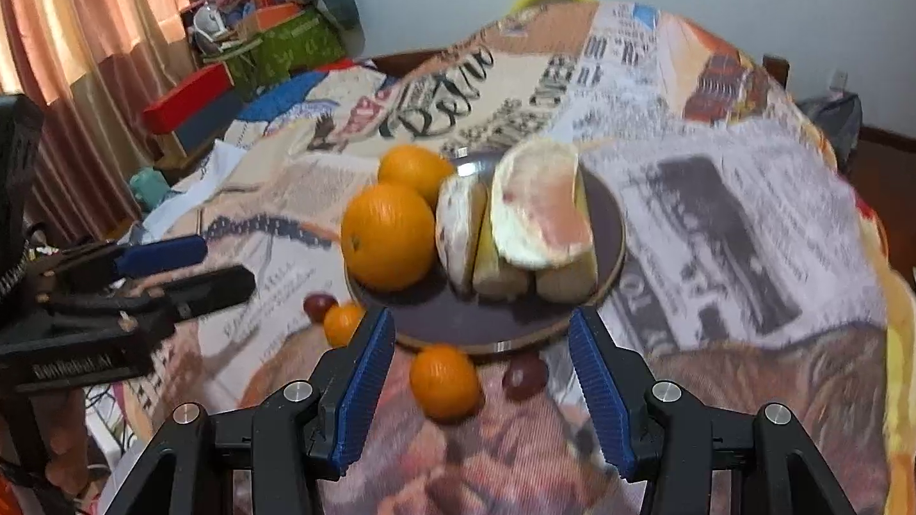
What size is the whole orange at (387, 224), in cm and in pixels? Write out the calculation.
Real span ≈ 6.5 cm
Opposite edges: (387, 184), (387, 291)
Span in pixels = 291 − 184 = 107 px
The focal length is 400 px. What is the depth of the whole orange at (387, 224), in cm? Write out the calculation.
Depth = focal length × real span / span in pixels = 400 × 6.5 / 107 = 24.3 cm
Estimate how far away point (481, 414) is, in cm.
18.6
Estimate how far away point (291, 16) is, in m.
1.382
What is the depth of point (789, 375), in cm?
17.1
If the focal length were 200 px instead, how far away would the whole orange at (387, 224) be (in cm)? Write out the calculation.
Depth = focal length × real span / span in pixels = 200 × 6.5 / 107 = 12.1 cm
